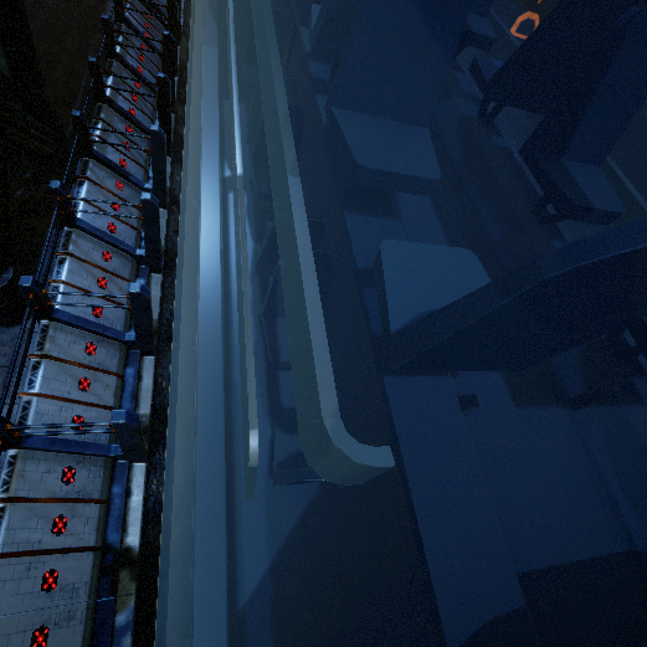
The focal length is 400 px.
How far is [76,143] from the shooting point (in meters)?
4.45

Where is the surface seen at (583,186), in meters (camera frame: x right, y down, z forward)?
(1.42, -0.75, 2.20)

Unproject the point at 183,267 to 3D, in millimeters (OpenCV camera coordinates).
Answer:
(-2111, -842, 5943)

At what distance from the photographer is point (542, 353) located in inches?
48.2

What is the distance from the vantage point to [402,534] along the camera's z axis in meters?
3.08

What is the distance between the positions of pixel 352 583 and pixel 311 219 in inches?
106

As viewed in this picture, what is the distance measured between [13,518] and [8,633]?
0.72 metres

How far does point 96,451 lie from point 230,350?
151 cm

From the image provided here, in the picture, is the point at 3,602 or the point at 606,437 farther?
the point at 3,602

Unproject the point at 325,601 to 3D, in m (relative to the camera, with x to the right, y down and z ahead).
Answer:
(0.02, 1.88, 2.69)

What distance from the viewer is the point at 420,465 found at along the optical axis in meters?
1.38

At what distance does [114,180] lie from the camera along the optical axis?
5.12 m

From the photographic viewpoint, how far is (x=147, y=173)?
5.74 m

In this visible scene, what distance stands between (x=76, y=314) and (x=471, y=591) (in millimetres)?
4113

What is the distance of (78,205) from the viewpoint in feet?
14.8

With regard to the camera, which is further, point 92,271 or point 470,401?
point 92,271

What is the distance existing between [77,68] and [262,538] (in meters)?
8.25

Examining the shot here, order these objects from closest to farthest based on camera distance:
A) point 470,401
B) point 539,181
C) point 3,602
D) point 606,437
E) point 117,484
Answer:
1. point 470,401
2. point 606,437
3. point 539,181
4. point 3,602
5. point 117,484

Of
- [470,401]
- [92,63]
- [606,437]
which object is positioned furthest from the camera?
[92,63]

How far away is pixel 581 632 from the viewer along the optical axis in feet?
4.62

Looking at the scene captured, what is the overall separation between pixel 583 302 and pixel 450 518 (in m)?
0.82

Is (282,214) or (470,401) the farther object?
(470,401)

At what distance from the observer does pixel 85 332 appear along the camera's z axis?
396 cm
